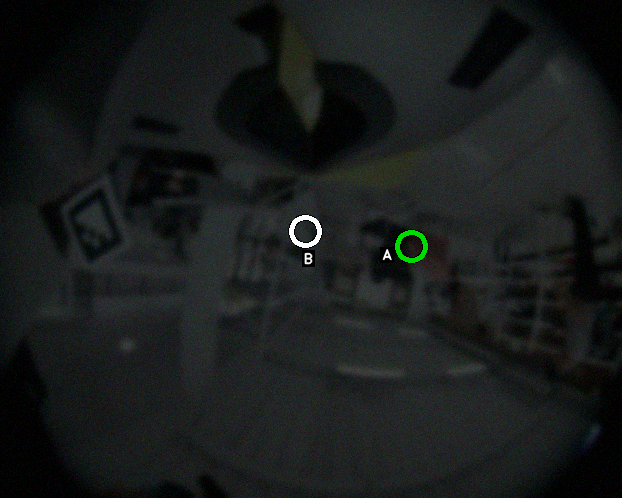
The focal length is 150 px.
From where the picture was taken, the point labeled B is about 1.92 m away.
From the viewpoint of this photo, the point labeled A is 1.91 m away.
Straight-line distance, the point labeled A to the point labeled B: 1.55 m.
